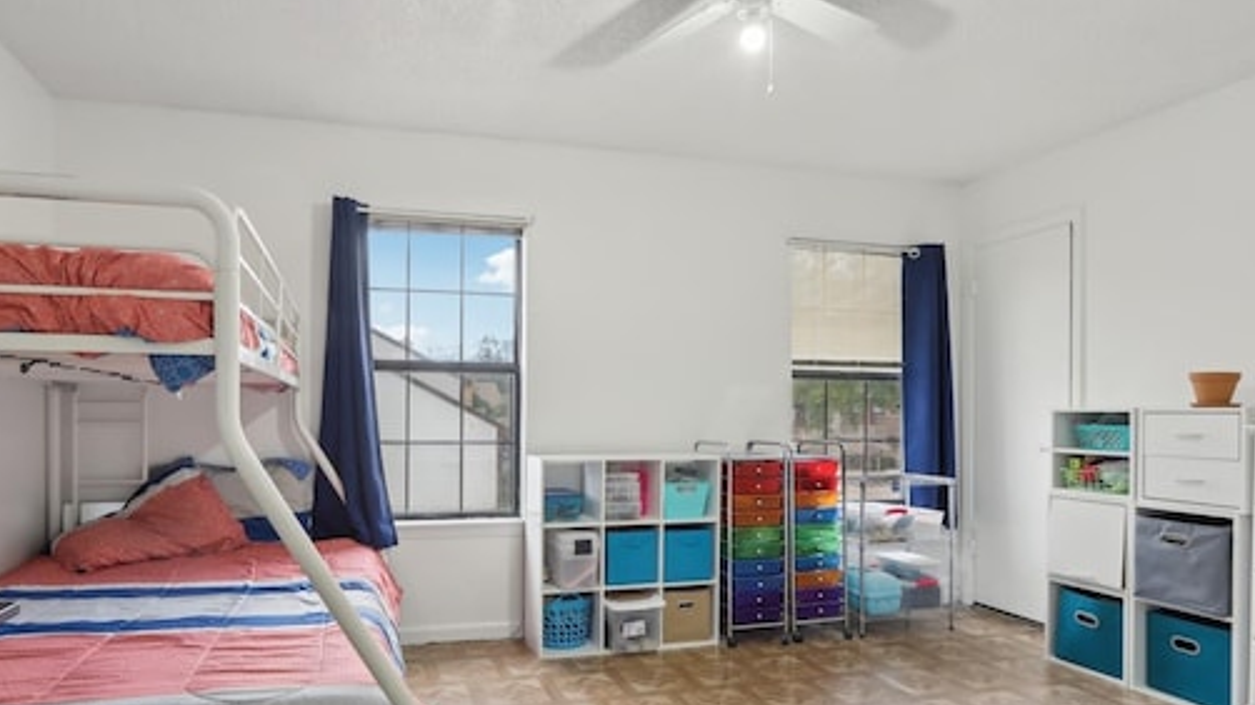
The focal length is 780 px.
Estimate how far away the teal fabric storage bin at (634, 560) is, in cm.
381.9
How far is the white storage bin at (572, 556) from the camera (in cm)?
375.6
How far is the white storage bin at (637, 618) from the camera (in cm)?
376.8
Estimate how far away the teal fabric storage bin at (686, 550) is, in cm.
389.7
